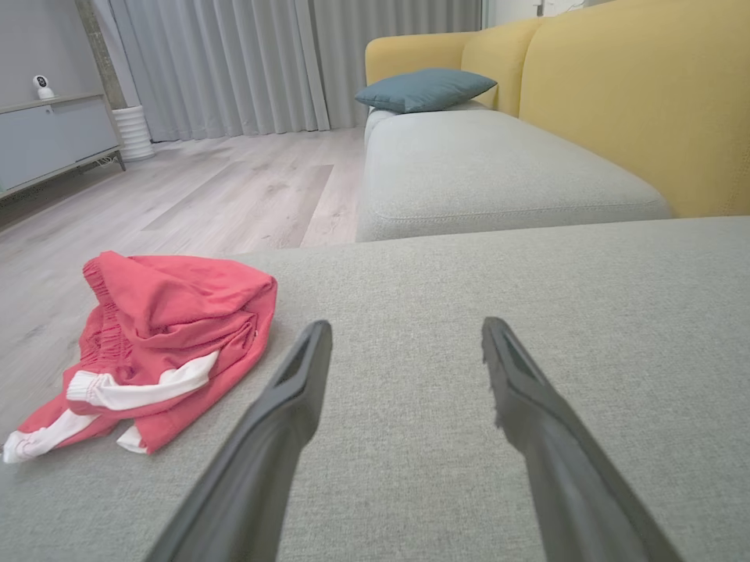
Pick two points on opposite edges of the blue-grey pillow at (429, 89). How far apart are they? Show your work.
True span ≈ 64.3 cm
Edges: (355, 97), (496, 83)
Span in the image = √((496 − 355)² + (97 − 83)²) = 142 px
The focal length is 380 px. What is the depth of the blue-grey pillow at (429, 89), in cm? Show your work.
Depth = focal length × true span / span in the image = 380 × 64.3 / 142 = 172.1 cm
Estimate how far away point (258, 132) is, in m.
3.50
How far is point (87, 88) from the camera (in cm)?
264.0
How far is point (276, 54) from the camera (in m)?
3.18
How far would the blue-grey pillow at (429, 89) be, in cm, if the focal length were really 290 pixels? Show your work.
Depth = focal length × true span / span in the image = 290 × 64.3 / 142 = 131.3 cm
